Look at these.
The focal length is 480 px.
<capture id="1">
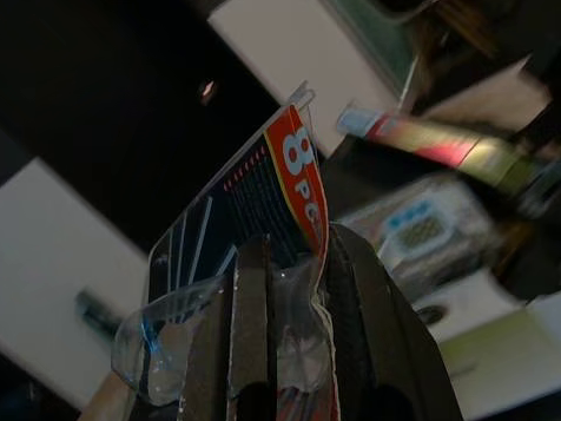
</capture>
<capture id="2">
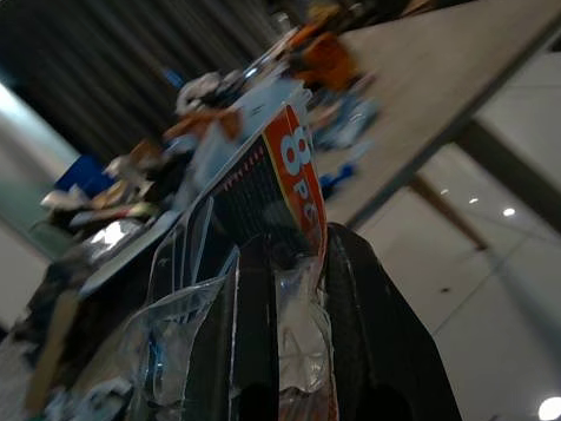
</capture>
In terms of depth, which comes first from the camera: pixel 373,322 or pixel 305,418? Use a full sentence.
Of pixel 305,418 and pixel 373,322, the one nearer the lens is pixel 373,322.
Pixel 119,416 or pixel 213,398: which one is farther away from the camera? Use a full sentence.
As for pixel 119,416 and pixel 213,398, the farther away is pixel 119,416.
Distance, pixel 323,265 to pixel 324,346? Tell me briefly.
The 3D distance between pixel 323,265 and pixel 324,346 comes to 1.6 cm.
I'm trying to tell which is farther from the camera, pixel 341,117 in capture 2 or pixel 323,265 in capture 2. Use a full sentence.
Between pixel 323,265 in capture 2 and pixel 341,117 in capture 2, the one that lies farther from the camera is pixel 341,117 in capture 2.
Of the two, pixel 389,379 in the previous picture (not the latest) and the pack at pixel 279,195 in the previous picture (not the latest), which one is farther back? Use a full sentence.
Of pixel 389,379 in the previous picture (not the latest) and the pack at pixel 279,195 in the previous picture (not the latest), the one with the larger depth is the pack at pixel 279,195 in the previous picture (not the latest).
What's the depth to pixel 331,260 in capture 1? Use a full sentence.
Along the camera's viewing axis, pixel 331,260 in capture 1 is 10.3 cm out.
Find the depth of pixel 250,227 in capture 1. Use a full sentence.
From where the picture was taken, pixel 250,227 in capture 1 is about 12.7 cm away.
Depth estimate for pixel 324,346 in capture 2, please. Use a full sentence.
Seen from the camera, pixel 324,346 in capture 2 lies at a depth of 10.0 cm.
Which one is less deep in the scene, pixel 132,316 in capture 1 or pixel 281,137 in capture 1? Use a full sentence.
In the depth comparison of pixel 132,316 in capture 1 and pixel 281,137 in capture 1, the closer one is pixel 281,137 in capture 1.
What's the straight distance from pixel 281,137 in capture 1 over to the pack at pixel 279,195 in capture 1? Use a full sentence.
Taking depth into account, pixel 281,137 in capture 1 and the pack at pixel 279,195 in capture 1 are 1.4 cm apart.
